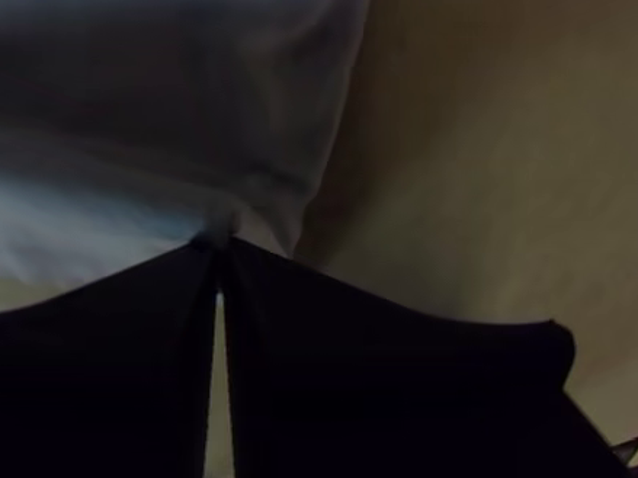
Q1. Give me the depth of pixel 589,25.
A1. Around 6.2 in.

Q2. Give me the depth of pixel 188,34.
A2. Around 5.5 in.

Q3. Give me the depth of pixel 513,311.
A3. Around 9.1 in.

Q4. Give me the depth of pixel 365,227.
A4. Around 7.8 in.

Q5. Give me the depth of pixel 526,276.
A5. Around 8.7 in.

